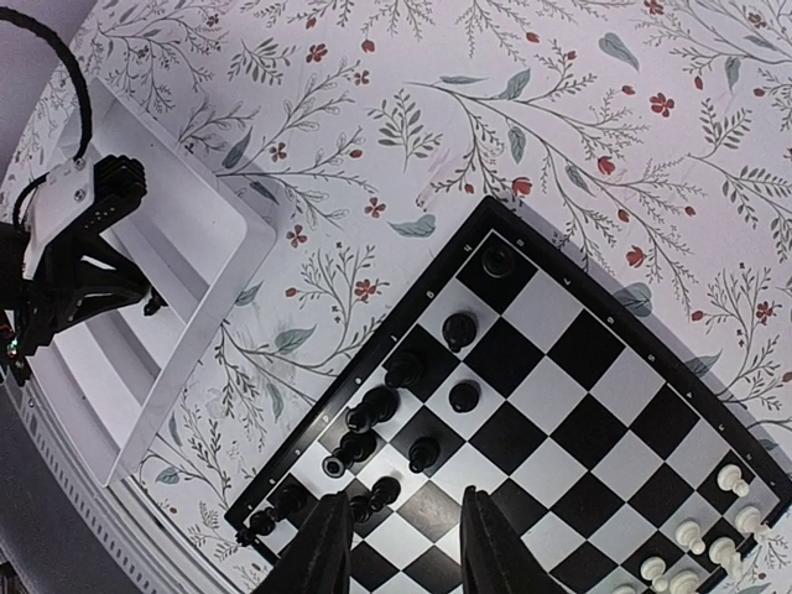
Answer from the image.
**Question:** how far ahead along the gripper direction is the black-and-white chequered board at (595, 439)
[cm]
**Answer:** around 8.6 cm

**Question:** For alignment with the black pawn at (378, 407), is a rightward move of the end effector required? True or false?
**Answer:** false

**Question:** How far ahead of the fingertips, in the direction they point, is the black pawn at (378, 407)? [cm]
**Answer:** around 11.4 cm

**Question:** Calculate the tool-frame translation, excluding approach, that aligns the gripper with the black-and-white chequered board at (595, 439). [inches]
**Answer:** right 4.1 in, then down 2.7 in

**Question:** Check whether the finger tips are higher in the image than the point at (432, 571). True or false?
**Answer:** true

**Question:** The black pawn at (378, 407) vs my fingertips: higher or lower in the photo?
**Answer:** higher

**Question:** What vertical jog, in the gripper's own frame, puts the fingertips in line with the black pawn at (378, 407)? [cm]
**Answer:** down 6.3 cm

